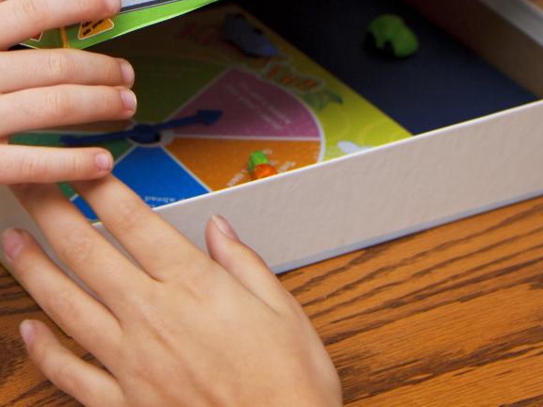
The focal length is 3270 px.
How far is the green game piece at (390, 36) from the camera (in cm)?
139.5
